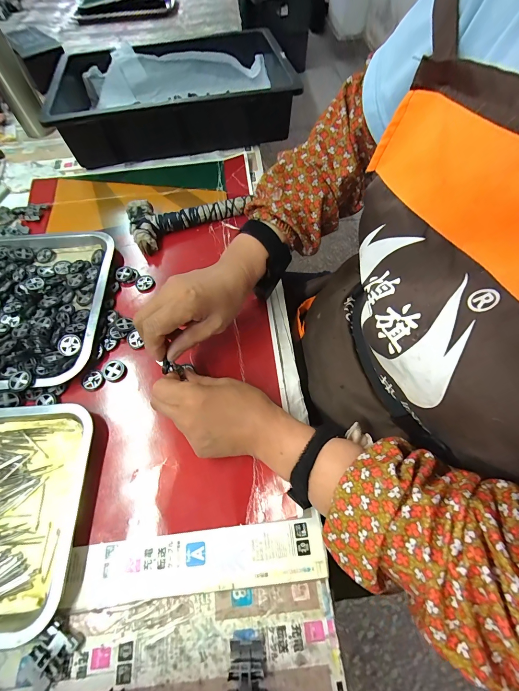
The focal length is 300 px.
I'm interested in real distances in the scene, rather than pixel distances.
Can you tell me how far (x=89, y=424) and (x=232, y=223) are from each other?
370mm

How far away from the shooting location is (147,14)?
758 millimetres

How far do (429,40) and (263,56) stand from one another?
56.3 cm

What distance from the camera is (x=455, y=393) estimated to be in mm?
178

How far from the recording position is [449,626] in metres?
0.18

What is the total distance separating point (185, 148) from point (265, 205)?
13.09 inches

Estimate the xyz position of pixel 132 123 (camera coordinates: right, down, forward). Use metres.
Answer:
(-0.215, -0.377, 0.500)

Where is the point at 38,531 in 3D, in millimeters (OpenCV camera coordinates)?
(-229, 193, 306)

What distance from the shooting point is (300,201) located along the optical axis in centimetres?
33.6

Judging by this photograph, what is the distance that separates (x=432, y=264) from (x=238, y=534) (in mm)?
299

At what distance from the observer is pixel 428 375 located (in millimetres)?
194

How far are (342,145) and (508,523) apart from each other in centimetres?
36.5

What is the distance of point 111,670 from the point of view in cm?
25.9

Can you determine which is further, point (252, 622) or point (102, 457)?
point (102, 457)

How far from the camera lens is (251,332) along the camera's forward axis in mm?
410

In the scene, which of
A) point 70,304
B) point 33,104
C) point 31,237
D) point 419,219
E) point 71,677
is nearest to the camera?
point 419,219

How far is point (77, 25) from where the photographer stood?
783mm

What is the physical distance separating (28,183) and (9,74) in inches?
8.63

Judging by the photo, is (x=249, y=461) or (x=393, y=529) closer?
(x=393, y=529)

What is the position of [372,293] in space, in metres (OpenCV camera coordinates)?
(0.097, -0.045, 0.252)

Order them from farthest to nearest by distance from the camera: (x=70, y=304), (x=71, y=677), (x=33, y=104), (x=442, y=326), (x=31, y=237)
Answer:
(x=33, y=104) → (x=31, y=237) → (x=70, y=304) → (x=71, y=677) → (x=442, y=326)

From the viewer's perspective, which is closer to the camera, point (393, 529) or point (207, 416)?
point (393, 529)

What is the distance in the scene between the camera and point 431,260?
211 millimetres
